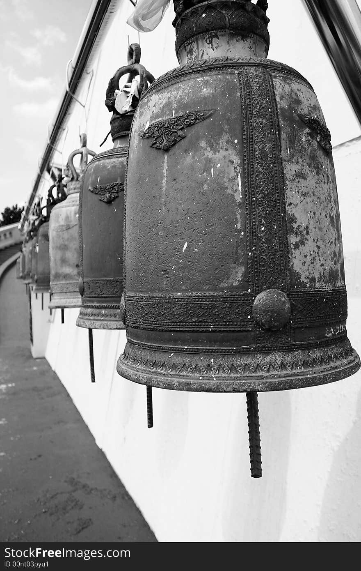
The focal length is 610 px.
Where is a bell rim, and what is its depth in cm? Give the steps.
Pixel: (243, 384)
Endpoints: (121, 376), (356, 372)
Apparent size = √((356 − 121)² + (376 − 372)²) = 235 px
Physical size ≈ 39.5 cm
Distance = focal length × physical size ÷ apparent size = 610 × 39.5 ÷ 235 = 102.5 cm
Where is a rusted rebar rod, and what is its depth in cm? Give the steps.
Pixel: (254, 433)
Endpoints: (251, 392), (256, 477)
Apparent size = √((256 − 251)² + (477 − 392)²) = 85 px
Physical size ≈ 16.3 cm
Distance = focal length × physical size ÷ apparent size = 610 × 16.3 ÷ 85 = 117.0 cm
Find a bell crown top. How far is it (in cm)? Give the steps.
Pixel: (127, 92)
Endpoints: (113, 139), (138, 44)
Apparent size = √((138 − 113)² + (139 − 44)²) = 98 px
Physical size ≈ 26.8 cm
Distance = focal length × physical size ÷ apparent size = 610 × 26.8 ÷ 98 = 166.8 cm
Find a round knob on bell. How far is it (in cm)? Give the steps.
Pixel: (271, 310)
Endpoints: (271, 330), (272, 289)
Apparent size = √((272 − 271)² + (330 − 289)²) = 41 px
Physical size ≈ 6.9 cm
Distance = focal length × physical size ÷ apparent size = 610 × 6.9 ÷ 41 = 102.7 cm
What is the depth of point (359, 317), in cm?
153.2
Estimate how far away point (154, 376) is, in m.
1.077
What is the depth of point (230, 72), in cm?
108.5
